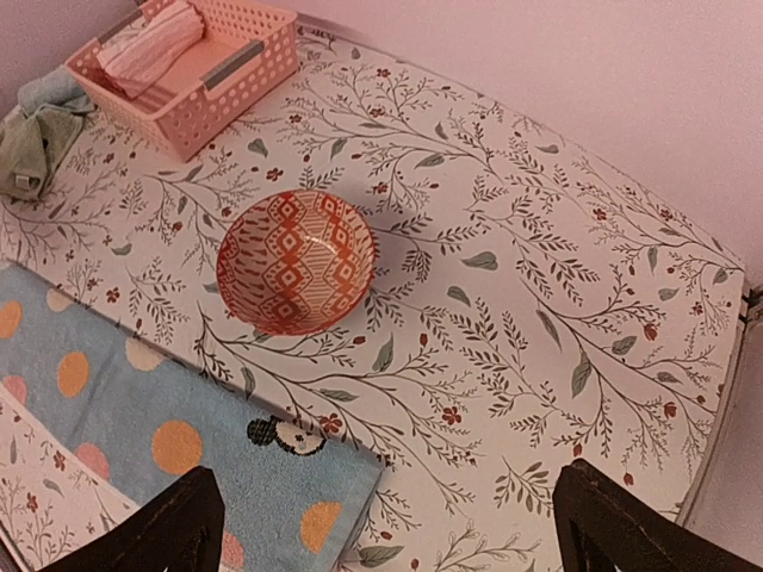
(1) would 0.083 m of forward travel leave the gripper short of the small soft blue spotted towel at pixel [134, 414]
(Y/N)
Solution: Y
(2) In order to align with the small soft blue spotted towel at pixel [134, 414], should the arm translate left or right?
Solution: left
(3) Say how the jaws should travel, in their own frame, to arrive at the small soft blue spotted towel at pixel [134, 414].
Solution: 0.207 m left; 0.131 m down; 0.147 m forward
